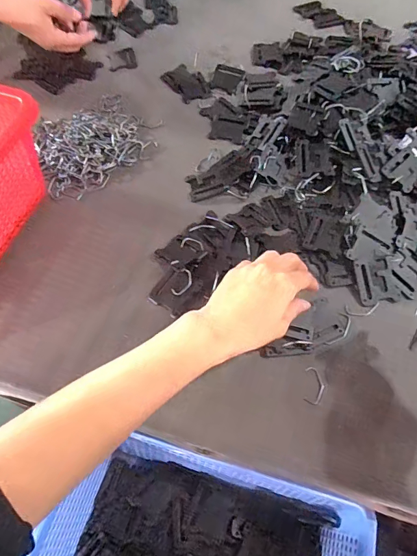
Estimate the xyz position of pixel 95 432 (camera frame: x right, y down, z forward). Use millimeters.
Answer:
(-80, 110, 275)

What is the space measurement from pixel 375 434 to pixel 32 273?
40.3 centimetres

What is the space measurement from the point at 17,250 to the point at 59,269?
0.067 metres

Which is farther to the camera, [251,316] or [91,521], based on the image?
[91,521]

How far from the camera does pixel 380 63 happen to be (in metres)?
0.579

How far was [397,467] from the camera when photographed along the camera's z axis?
35.3 cm

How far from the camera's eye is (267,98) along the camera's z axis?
1.868 feet

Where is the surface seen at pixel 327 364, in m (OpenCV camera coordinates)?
(0.119, 0.087, 0.389)

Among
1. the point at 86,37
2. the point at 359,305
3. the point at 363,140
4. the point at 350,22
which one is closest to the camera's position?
the point at 359,305

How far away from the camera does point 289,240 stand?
1.492 ft

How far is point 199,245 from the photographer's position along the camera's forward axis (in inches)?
17.33

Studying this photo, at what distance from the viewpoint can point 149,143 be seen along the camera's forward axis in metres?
0.540

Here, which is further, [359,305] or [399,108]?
[399,108]

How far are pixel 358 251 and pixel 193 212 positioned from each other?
200 millimetres

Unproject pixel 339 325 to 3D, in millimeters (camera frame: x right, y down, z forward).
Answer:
(138, 50, 407)

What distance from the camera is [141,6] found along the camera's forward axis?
2.342ft

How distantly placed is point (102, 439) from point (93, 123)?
1.414 feet

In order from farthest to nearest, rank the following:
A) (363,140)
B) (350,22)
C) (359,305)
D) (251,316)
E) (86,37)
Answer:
(350,22) → (86,37) → (363,140) → (359,305) → (251,316)

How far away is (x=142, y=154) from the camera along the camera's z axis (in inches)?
20.96

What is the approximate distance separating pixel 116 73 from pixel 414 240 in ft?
1.714

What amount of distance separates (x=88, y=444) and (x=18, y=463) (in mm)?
45

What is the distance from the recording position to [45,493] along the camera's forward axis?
0.262 metres
